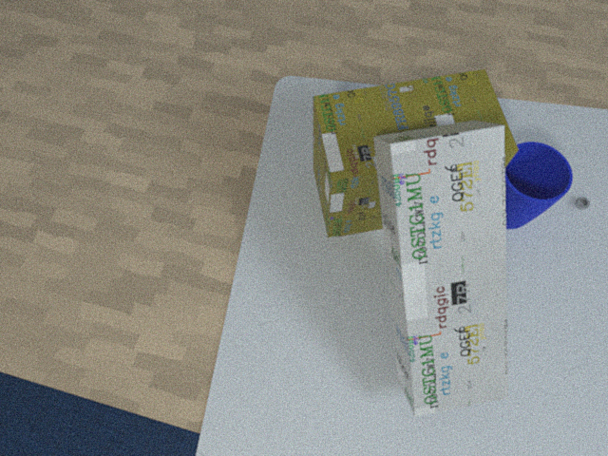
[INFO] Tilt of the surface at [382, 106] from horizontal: 0°
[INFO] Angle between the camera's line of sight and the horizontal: 68°
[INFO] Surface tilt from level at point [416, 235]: 40°
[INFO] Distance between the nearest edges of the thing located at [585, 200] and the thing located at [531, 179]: 3.5 cm
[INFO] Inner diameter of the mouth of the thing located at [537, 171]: 4.7 cm
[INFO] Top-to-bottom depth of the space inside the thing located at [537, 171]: 5.4 cm
